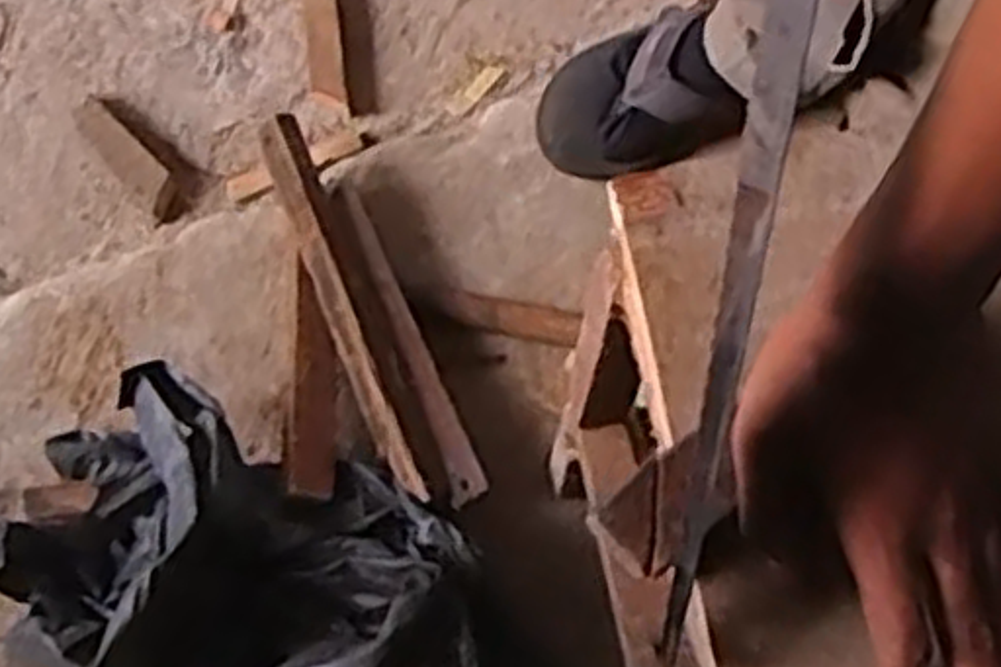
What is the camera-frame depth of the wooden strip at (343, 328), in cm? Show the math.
Edges: (268, 117), (421, 498)
True size across the line of sight ≈ 29.1 cm
Size in the image = √((421 - 268)² + (498 - 117)²) = 411 px
Focal length ≈ 1280 px
Distance = focal length × true size / size in the image = 1280 × 29.1 / 411 = 90.6 cm
